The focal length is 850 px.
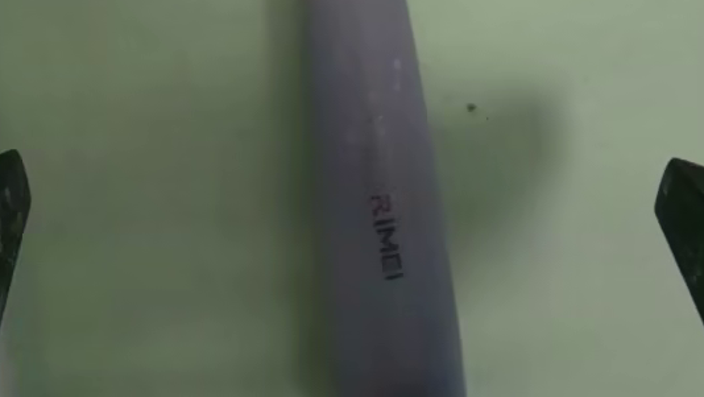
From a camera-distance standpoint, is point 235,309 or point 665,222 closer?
point 665,222

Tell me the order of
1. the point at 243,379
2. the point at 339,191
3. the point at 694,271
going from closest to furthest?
the point at 694,271, the point at 339,191, the point at 243,379

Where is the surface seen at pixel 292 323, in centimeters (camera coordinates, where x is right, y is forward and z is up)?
(-1.2, 15.9, -2.3)

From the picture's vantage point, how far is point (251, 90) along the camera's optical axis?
15.1 cm

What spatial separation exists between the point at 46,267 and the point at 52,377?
22 millimetres

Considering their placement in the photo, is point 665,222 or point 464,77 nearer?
point 665,222

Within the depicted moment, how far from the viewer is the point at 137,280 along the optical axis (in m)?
0.155

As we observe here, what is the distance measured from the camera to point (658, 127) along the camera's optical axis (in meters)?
0.158

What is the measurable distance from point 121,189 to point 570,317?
8.6 cm

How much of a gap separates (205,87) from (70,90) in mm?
24

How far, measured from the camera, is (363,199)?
0.138m

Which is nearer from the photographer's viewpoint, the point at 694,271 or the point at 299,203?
the point at 694,271

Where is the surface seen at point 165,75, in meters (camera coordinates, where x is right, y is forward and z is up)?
(-0.034, 0.150, 0.022)

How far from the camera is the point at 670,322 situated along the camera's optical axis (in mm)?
164

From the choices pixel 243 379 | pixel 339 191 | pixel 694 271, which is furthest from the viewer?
pixel 243 379

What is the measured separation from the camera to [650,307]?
16.3 cm

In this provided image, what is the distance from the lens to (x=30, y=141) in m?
0.150

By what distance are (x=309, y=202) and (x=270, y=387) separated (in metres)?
0.036

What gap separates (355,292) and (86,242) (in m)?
0.052

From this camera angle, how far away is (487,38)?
0.153 meters

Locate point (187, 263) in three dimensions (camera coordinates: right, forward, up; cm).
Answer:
(-3.1, 15.5, -1.2)

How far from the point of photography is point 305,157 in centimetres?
15.4
